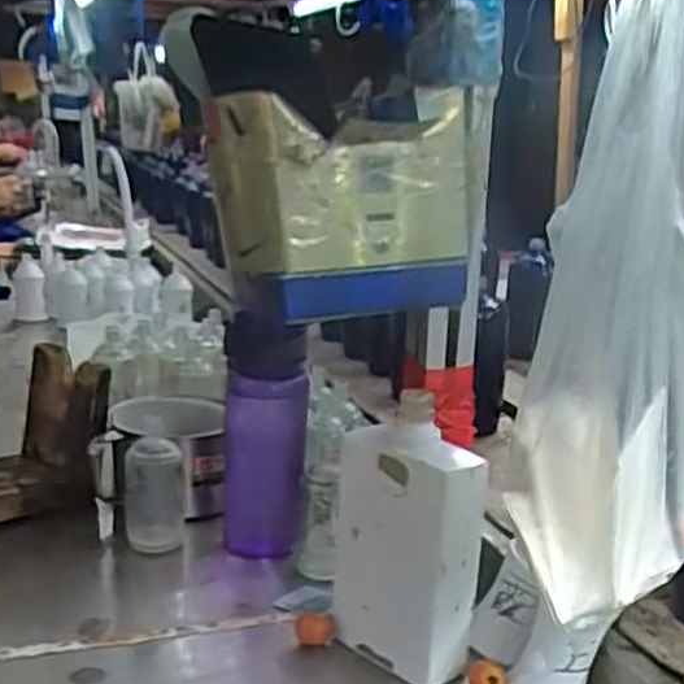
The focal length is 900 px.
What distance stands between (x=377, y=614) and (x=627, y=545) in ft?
0.790

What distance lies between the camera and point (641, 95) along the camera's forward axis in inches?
17.50

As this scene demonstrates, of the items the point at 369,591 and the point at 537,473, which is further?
the point at 369,591

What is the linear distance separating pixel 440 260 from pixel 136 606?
40.2 centimetres

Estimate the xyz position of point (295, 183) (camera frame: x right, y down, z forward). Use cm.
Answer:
(-2.8, -9.6, 57.9)

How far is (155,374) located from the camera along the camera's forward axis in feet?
3.860

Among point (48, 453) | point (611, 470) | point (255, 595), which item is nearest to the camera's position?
point (611, 470)

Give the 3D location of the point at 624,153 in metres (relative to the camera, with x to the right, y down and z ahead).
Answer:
(0.138, -0.090, 0.446)

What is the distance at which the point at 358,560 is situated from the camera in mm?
652

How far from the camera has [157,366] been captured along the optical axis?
117.2cm

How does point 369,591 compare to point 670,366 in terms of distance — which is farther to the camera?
point 369,591

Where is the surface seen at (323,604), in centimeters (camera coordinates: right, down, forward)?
(-1.6, 22.5, 75.5)

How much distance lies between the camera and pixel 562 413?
45.2 centimetres

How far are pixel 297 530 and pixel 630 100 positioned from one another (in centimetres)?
50.3

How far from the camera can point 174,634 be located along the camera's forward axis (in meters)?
0.679

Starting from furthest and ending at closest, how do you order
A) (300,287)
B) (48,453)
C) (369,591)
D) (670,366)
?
(48,453) → (369,591) → (300,287) → (670,366)

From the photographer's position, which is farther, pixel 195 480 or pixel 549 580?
pixel 195 480

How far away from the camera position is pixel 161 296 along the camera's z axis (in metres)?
1.699

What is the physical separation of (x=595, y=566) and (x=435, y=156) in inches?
11.29

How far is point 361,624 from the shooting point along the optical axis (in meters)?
0.657

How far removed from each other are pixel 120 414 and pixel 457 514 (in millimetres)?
458

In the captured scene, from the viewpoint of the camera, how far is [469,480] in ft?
1.991

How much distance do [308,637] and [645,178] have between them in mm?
424
